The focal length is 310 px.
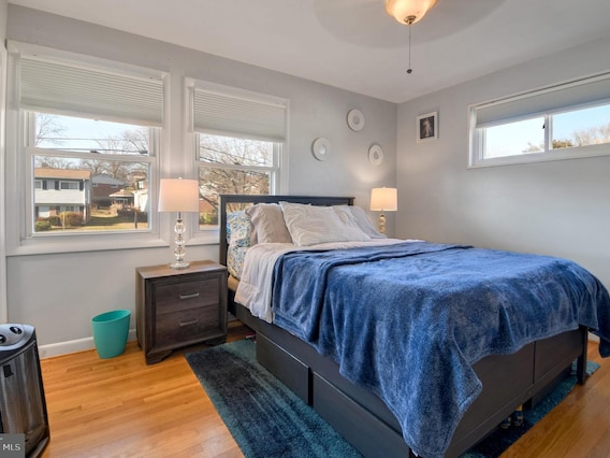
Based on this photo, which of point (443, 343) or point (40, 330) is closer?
point (443, 343)

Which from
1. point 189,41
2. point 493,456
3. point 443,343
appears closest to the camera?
point 443,343

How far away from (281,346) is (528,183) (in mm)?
2861

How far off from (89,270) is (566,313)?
320 cm

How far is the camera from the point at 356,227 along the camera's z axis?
10.1ft

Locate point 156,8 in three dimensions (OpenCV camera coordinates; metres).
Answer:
(-1.07, -1.58, 2.21)

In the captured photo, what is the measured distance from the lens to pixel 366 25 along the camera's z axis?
245 cm

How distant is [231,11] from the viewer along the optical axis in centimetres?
226

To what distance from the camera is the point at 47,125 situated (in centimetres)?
231

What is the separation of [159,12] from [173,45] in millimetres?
455

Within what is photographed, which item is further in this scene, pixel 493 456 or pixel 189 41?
pixel 189 41

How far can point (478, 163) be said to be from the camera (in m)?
3.53

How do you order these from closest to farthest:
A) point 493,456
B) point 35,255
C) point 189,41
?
point 493,456 < point 35,255 < point 189,41

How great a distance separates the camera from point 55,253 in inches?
90.4

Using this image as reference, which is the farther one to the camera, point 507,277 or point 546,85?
point 546,85

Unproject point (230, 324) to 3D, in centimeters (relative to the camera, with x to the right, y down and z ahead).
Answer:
(-73, 92, 302)

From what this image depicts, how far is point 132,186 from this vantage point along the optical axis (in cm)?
264

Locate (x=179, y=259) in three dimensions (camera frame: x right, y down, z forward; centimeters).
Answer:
(-103, 25, 254)

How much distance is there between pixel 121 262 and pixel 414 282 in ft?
7.58

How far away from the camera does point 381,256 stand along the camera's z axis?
202 cm

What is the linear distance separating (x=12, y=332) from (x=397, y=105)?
4.48 m

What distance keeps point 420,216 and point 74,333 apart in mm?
3849

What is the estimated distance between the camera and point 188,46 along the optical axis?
2.76 m
